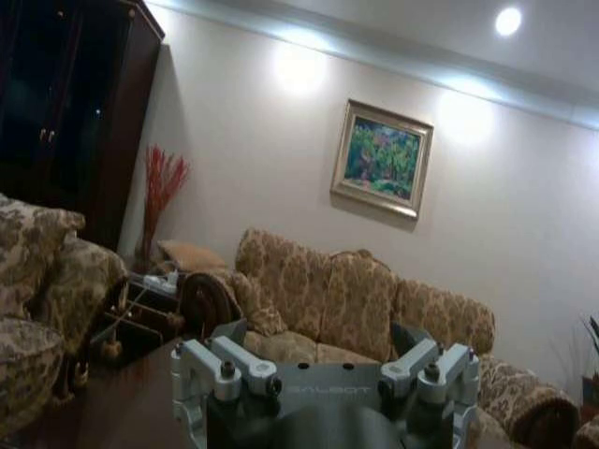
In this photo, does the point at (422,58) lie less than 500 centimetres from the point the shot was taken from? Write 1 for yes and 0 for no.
1
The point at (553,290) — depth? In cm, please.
Around 262.6 centimetres.
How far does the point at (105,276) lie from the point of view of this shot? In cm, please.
Close to 132.2 centimetres.
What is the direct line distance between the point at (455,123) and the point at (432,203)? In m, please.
Close to 0.595 metres.
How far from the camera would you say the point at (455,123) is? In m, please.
Maybe 2.752 metres.
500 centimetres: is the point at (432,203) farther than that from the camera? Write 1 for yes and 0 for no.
0
